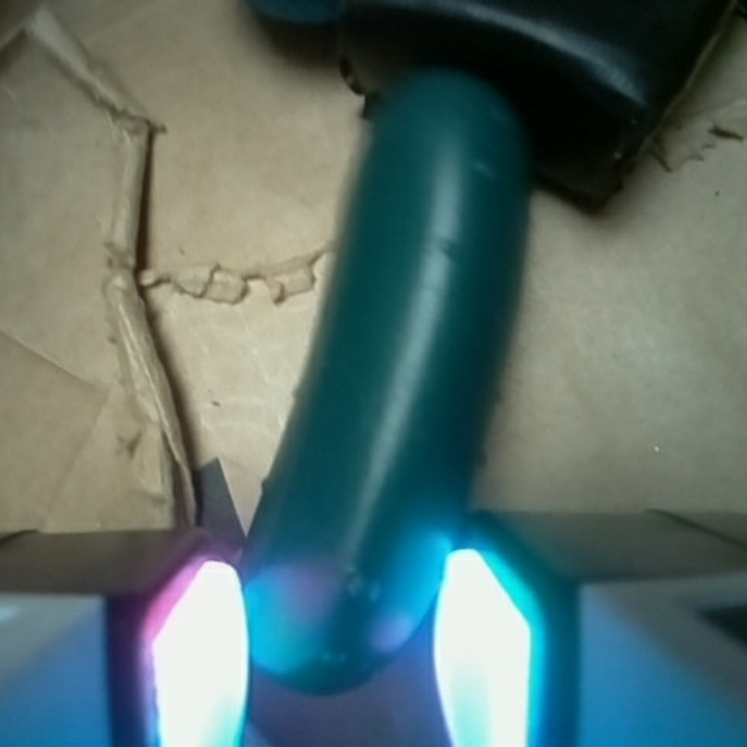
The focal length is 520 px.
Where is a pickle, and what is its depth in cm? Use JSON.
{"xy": [410, 358], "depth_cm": 5.9}
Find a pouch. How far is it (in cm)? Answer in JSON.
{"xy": [575, 77], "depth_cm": 5.3}
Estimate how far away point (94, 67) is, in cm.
9.6
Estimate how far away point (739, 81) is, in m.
0.066
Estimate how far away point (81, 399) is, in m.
0.085
